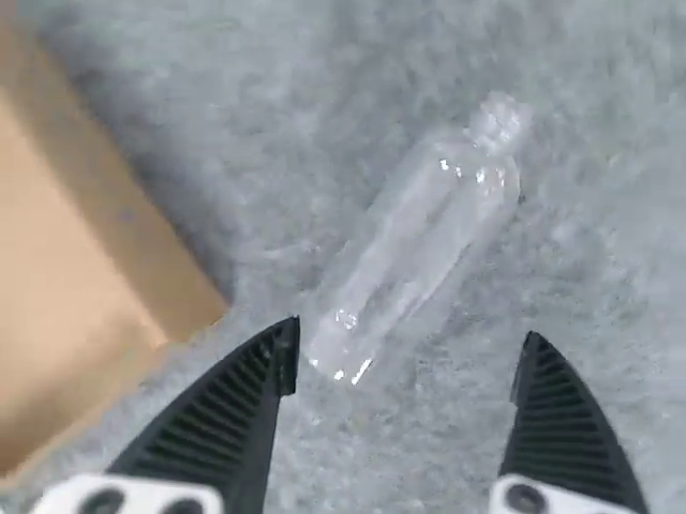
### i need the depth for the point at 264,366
In this image, the depth of the point at 264,366 is roughly 113 mm.

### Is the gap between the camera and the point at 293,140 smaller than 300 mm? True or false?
true

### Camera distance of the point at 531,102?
From the lens, the point at 531,102 is about 187 mm away.

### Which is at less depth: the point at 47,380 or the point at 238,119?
Looking at the point at 47,380 and the point at 238,119, the camera sits closer to the point at 238,119.

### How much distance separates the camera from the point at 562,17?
The point at 562,17 sits 183 mm from the camera.

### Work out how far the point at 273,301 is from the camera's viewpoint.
The scene depth at the point at 273,301 is 210 mm.

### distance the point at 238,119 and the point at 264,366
Going straight from the point at 238,119 to the point at 264,366 covers 128 mm.

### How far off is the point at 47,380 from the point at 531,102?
Between the point at 531,102 and the point at 47,380, the distance is 256 mm.

